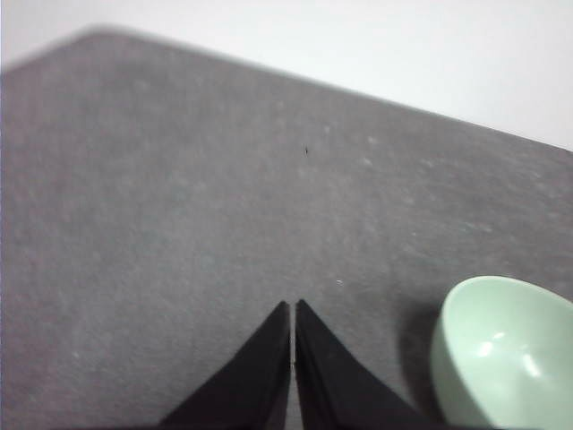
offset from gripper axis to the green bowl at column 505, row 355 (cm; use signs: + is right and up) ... 15, -12
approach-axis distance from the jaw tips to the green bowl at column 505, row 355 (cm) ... 13
